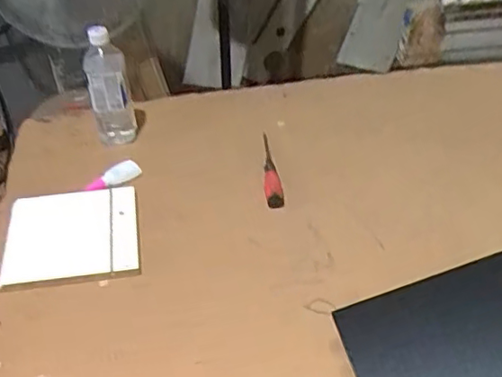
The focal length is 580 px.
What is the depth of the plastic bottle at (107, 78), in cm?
99.7
